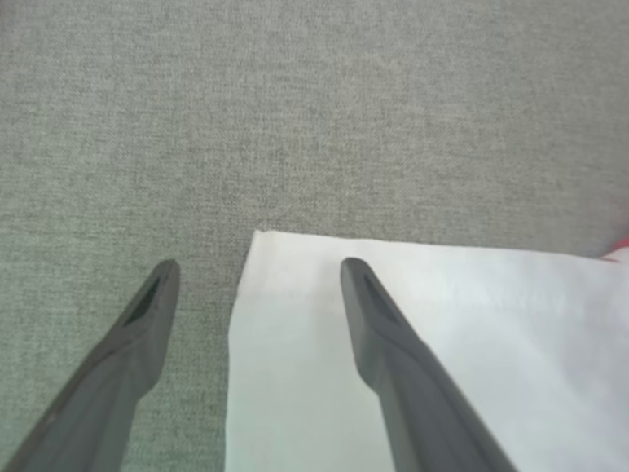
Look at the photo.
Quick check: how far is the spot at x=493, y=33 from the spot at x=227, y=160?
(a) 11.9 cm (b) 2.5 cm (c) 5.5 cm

a

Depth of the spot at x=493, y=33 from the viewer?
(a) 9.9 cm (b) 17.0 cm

b

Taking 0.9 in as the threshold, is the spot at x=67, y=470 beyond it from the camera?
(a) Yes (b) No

a

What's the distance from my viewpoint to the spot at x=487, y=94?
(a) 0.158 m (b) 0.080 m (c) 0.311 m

a

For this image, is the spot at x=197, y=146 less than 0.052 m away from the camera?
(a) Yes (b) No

b

